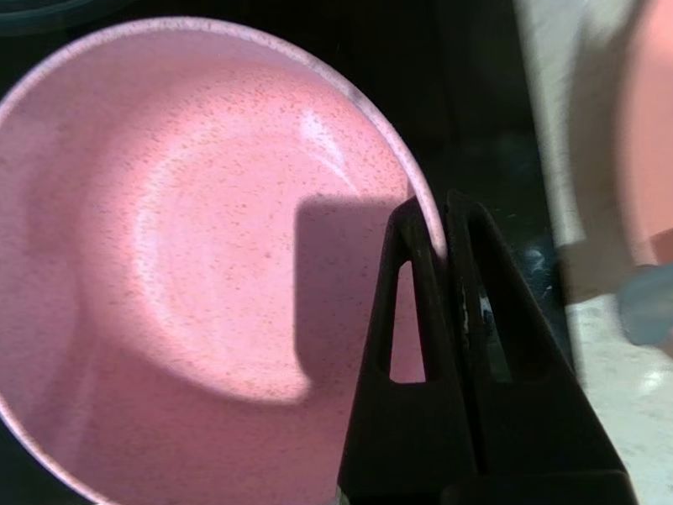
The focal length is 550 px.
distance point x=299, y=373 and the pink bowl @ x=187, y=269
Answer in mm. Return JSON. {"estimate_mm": 48}
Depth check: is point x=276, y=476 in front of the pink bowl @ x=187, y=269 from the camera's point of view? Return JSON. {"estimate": true}
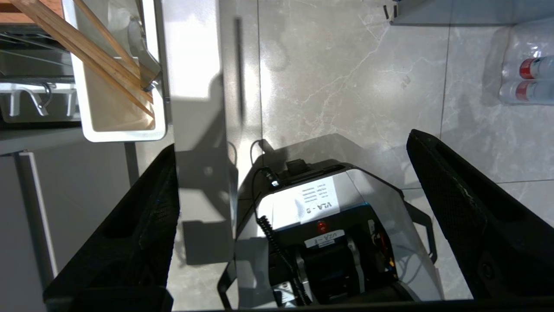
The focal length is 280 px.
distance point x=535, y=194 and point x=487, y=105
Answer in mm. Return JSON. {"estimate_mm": 400}
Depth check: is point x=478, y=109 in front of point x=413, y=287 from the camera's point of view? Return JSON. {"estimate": false}
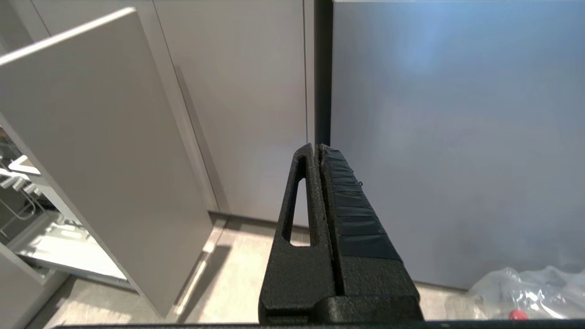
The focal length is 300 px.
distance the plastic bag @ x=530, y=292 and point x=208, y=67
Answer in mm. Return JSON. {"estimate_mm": 852}
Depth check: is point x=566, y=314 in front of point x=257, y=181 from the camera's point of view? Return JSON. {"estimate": true}
